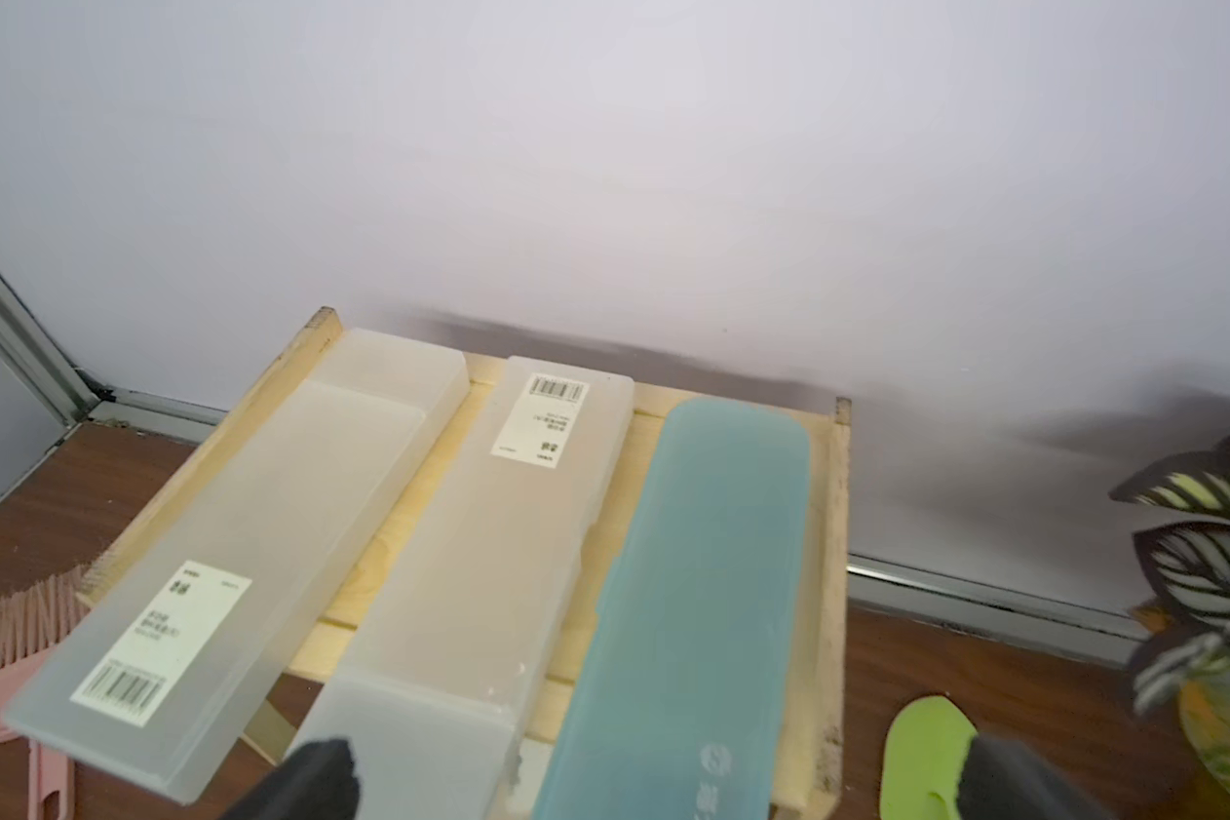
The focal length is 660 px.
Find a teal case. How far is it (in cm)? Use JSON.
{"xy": [677, 631], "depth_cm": 27.3}
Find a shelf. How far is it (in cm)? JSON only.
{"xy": [833, 528], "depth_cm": 31.3}
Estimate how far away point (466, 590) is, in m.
0.27
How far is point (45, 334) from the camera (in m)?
0.61
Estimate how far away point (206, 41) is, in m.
0.38
